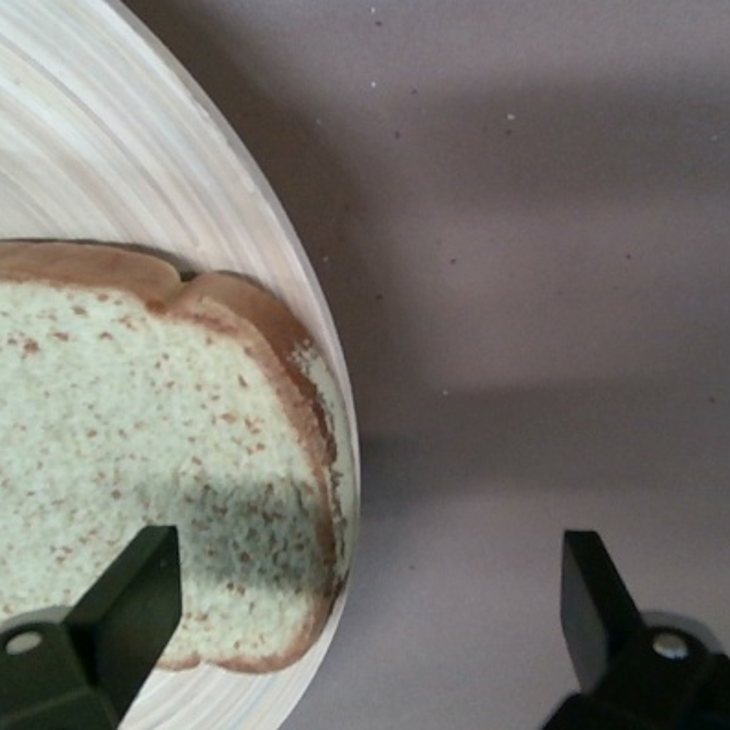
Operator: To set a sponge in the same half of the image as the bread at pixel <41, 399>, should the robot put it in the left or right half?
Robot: Left.
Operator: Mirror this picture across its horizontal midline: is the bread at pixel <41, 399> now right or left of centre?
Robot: Left.
